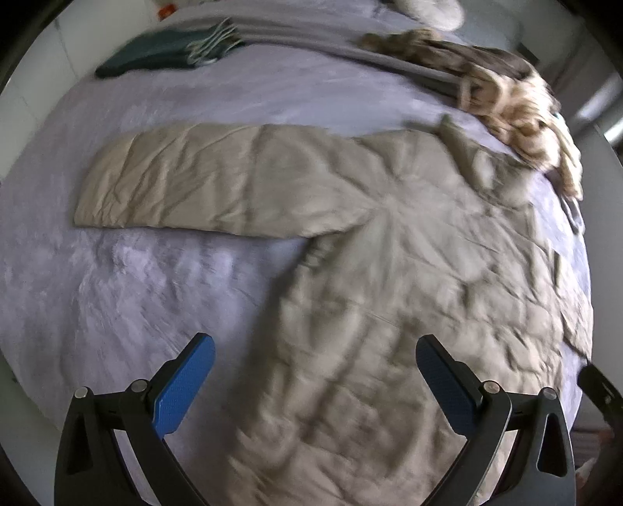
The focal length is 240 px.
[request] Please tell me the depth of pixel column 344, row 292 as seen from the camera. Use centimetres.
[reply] I'd say 22.7 centimetres.
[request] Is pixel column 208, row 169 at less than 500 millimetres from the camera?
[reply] yep
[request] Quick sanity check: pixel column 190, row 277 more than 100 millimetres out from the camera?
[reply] yep
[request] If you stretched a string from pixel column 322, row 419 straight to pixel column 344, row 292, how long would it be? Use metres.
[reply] Straight line: 0.124 metres.
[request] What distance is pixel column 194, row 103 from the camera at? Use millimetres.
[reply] I'd estimate 285 millimetres.
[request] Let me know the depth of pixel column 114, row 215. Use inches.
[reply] 8.2 inches from the camera.
